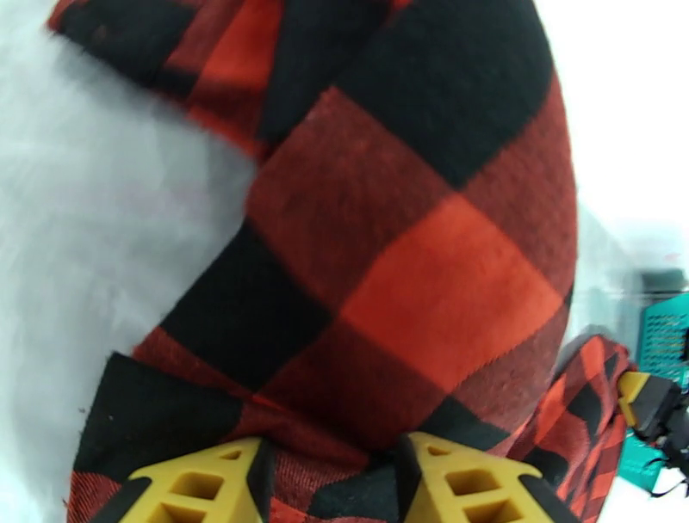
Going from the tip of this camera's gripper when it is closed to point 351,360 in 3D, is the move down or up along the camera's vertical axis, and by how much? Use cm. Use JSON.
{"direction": "up", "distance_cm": 2.7}

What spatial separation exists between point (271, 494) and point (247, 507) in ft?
0.087

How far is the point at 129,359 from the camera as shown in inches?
2.96

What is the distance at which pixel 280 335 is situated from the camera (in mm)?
86

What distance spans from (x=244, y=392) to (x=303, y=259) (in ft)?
0.123

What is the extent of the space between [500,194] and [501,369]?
4.3 cm

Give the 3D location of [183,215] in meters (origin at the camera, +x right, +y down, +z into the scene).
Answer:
(-0.038, -0.014, 0.085)

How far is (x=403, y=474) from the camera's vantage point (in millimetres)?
80

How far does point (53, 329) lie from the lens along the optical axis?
0.066 metres

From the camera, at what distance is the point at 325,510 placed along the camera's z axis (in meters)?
0.087

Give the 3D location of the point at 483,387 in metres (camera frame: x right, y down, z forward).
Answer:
(0.037, 0.030, 0.082)

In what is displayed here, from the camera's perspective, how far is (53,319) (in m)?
0.066

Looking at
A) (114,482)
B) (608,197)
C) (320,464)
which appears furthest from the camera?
(608,197)

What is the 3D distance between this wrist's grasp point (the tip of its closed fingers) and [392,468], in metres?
0.016

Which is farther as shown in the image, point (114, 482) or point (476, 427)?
point (476, 427)

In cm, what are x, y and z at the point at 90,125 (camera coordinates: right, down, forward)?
(-6.3, -3.7, 7.1)

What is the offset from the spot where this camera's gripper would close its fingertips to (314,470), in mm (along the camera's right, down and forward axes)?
(-8, 5, -5)

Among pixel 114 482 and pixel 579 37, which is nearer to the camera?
pixel 114 482

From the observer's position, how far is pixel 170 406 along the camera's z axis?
74 mm

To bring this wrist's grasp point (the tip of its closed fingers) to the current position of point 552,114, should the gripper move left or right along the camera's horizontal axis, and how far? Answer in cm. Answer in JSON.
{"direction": "right", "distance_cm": 4.7}

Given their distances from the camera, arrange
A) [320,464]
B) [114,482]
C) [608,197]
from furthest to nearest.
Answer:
[608,197] → [320,464] → [114,482]

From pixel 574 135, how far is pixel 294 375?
0.205 metres

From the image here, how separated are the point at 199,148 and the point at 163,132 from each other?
11mm

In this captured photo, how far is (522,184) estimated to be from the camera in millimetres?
67

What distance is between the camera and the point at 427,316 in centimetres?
7.7

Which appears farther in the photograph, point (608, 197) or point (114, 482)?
point (608, 197)

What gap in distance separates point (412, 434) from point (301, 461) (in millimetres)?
30
